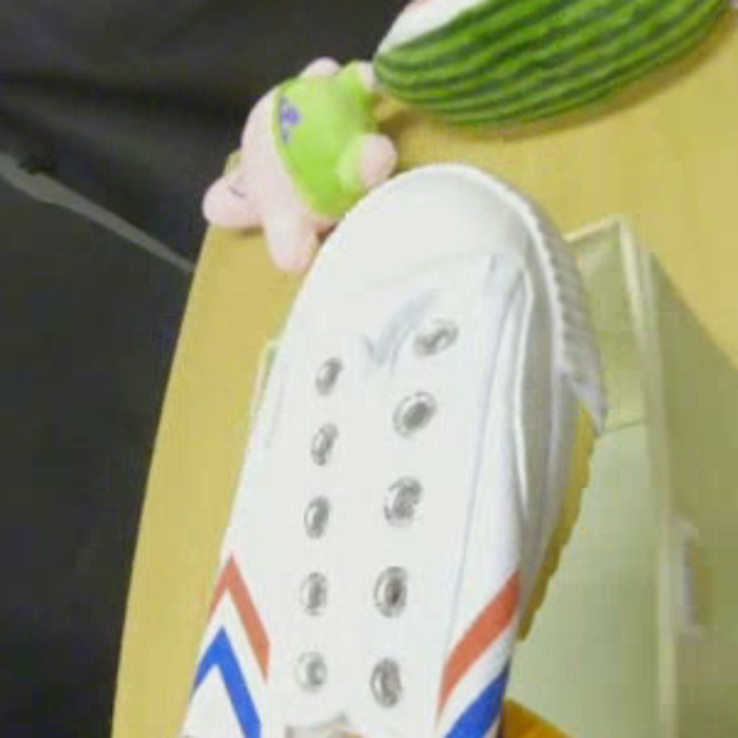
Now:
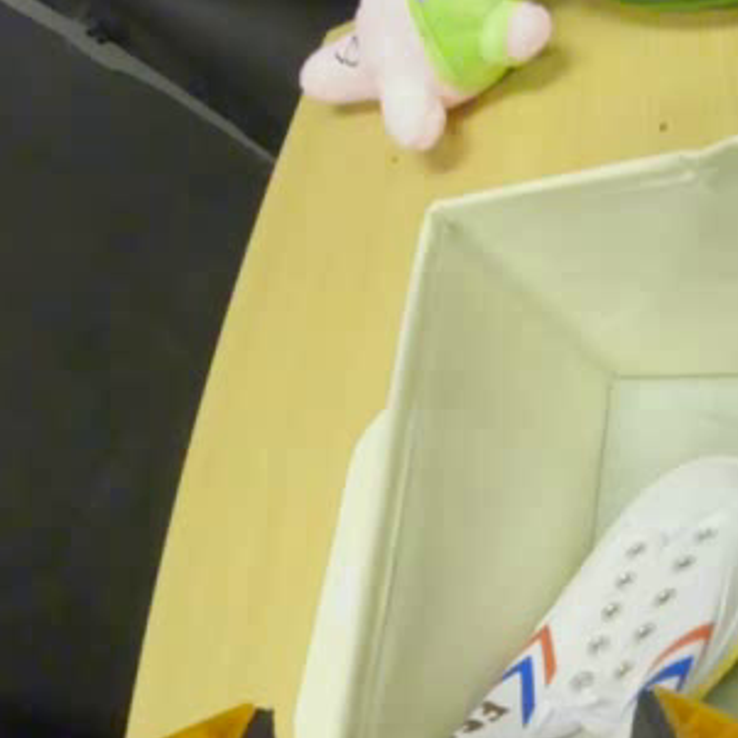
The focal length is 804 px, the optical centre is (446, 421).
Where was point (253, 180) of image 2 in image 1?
[177, 296]
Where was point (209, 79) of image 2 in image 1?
[131, 202]
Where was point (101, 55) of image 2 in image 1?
[33, 187]
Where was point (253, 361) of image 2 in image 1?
[182, 458]
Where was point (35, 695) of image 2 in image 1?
out of view
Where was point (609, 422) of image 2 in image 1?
hidden
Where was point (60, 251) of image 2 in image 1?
[13, 367]
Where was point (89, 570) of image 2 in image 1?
[67, 652]
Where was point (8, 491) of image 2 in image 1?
out of view
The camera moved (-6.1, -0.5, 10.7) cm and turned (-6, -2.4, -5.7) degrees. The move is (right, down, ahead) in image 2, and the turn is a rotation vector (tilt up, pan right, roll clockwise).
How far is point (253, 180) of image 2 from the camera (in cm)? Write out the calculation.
Match in image 1: (177, 296)
Lens distortion: too large to triangulate
Depth ≈ 99.3 cm
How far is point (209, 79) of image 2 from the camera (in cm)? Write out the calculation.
Match in image 1: (131, 202)
Lens distortion: too large to triangulate
Depth ≈ 92.4 cm
